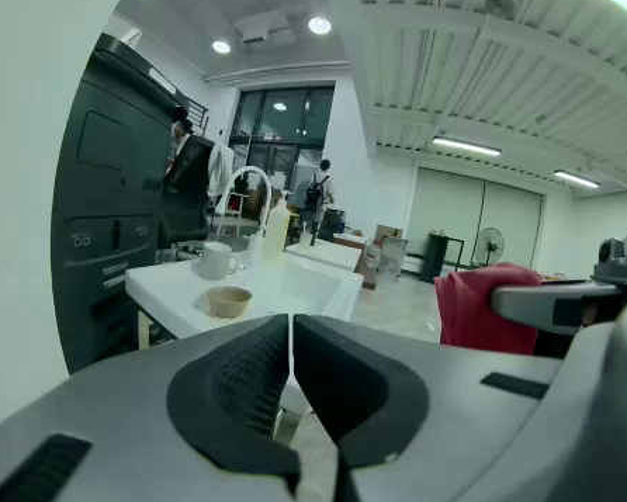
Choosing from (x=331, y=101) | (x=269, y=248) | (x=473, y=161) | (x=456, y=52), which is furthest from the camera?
(x=331, y=101)

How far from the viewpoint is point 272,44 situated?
13.590ft

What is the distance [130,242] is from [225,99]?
735.0 centimetres

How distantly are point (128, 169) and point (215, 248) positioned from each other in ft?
1.169

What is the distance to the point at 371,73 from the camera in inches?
86.92

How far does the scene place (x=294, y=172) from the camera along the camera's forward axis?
592.3 centimetres

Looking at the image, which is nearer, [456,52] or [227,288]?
[227,288]

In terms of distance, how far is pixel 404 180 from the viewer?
16.658 feet

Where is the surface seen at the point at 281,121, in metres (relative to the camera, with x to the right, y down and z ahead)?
(-0.913, -3.979, 5.738)

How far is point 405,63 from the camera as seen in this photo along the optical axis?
1935 mm

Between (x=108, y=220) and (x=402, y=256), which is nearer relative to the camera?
(x=108, y=220)

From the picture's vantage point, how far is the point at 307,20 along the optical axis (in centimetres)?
319.2

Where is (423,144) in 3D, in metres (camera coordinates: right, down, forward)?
(2.686, -2.422, 4.416)

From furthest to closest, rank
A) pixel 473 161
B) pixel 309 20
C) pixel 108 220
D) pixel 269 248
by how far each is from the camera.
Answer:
1. pixel 473 161
2. pixel 309 20
3. pixel 269 248
4. pixel 108 220

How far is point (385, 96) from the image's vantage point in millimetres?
2761

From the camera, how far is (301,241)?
142.5 cm

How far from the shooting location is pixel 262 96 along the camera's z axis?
18.658ft

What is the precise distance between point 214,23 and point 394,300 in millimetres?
7464

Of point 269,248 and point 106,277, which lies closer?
point 106,277

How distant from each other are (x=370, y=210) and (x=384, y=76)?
330.3 centimetres

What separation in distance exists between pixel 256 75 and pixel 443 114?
5.516m

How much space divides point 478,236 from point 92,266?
22.688ft

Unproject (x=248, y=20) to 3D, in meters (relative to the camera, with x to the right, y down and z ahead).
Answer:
(-1.450, -5.609, 3.214)
